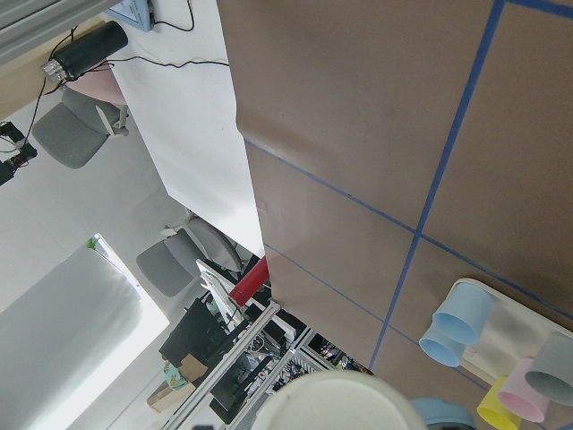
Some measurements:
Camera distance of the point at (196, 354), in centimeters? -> 218.2 centimetres
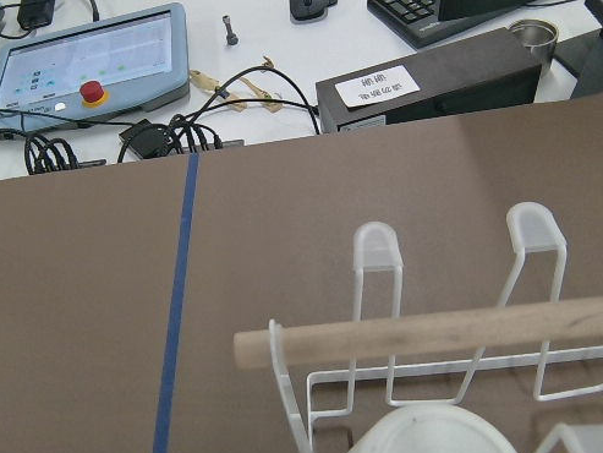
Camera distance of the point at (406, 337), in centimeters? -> 20.0 centimetres
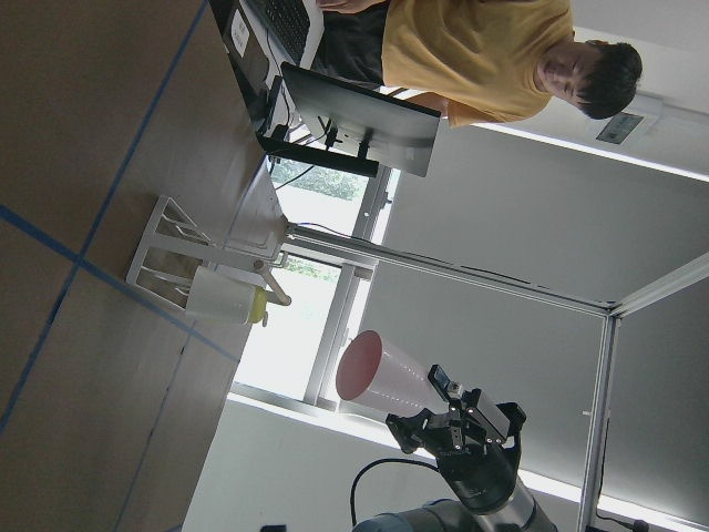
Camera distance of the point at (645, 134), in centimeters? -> 255.2 centimetres
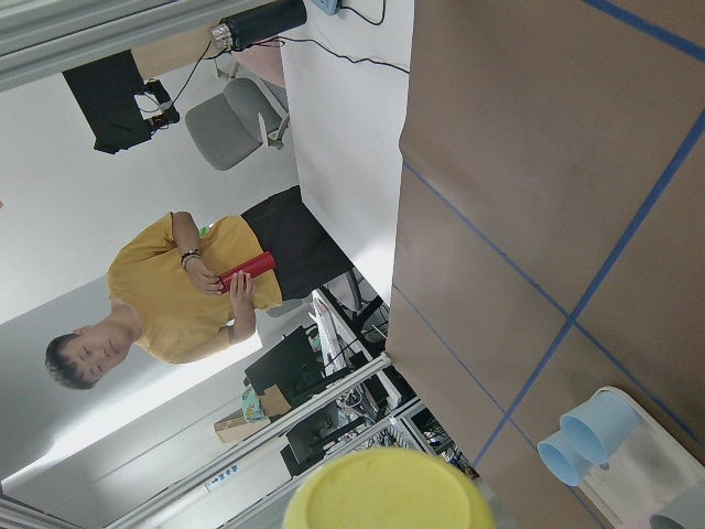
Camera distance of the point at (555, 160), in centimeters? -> 61.1 centimetres
